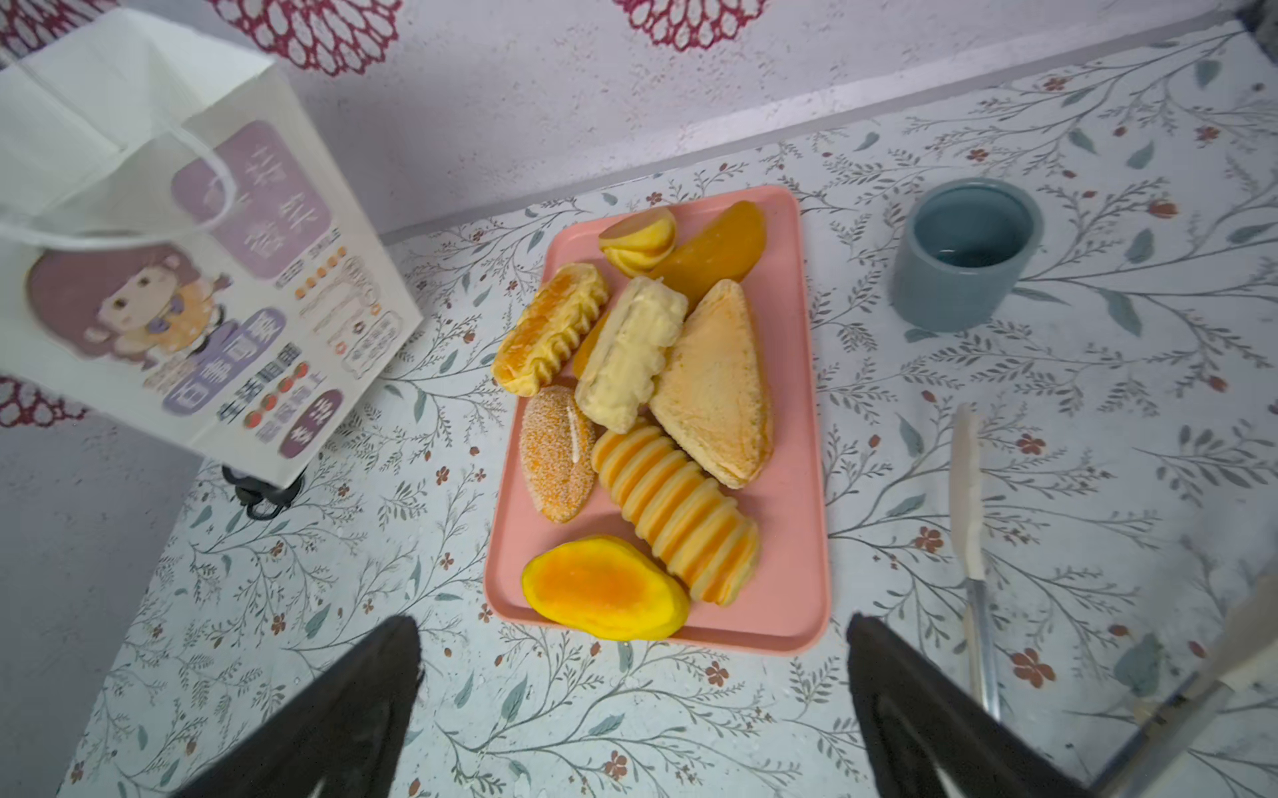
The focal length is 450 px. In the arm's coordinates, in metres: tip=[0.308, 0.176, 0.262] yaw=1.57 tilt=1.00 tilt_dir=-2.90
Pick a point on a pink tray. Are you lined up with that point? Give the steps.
Pink tray: pixel (796, 552)
Where the gripper would land, going straight down: (761, 639)
Offset right in the image ≈ 0.031 m
Offset up in the image ≈ 0.050 m
Image right, in the arm's axes = (cos(yaw), sin(yaw)) = (cos(1.57), sin(1.57)) = (0.001, 1.000)
Image up, in the arm's axes = (-sin(yaw), cos(yaw)) = (-1.000, 0.001)
Move = offset right × image right + offset up × image up = 0.031 × (0.001, 1.000) + 0.050 × (-1.000, 0.001) = (-0.050, 0.031) m
Goal = tip + move = (0.308, 0.176) + (-0.050, 0.031) = (0.258, 0.207) m
Distance to move = √((-0.050)² + 0.031²) = 0.059 m
Lined up (within 0.02 m)? 0.059 ≥ 0.02, so no
